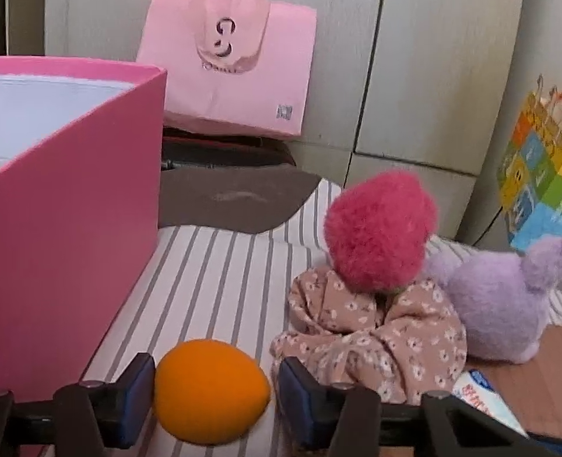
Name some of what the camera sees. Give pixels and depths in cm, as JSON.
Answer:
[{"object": "orange sponge", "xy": [211, 399], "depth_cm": 13.0}]

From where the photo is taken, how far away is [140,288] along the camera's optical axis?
0.737 ft

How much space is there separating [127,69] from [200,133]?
60.7 cm

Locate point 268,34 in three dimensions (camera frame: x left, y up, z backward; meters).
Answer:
(0.013, 0.354, -0.739)

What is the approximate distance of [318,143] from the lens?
3.150 ft

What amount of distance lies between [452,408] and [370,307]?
103mm

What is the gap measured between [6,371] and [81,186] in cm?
6.5

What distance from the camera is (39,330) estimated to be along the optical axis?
119 millimetres

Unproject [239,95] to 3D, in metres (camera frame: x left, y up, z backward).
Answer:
(0.068, 0.236, -0.746)

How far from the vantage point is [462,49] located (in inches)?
34.00

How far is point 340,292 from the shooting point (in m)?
0.196

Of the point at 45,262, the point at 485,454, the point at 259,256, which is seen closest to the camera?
the point at 485,454

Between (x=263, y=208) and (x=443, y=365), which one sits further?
(x=263, y=208)

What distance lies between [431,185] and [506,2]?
1.630 ft

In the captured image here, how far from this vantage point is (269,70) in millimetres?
744

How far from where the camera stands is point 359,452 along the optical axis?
0.233 ft

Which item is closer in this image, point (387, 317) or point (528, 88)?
point (387, 317)

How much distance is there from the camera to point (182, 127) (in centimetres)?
77.7
